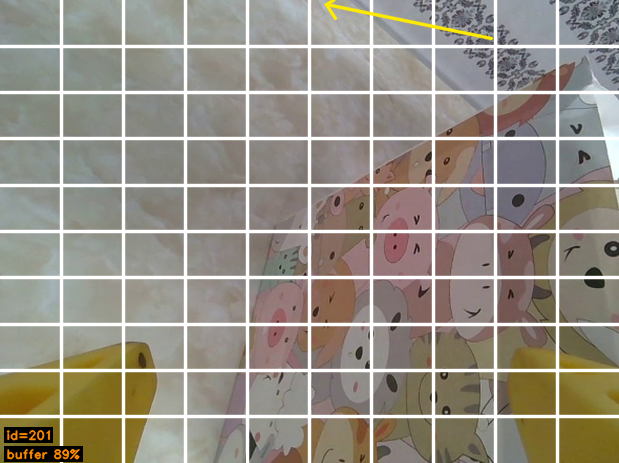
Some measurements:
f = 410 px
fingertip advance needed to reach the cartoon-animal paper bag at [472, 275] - 0.080 meters
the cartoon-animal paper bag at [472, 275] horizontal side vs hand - right
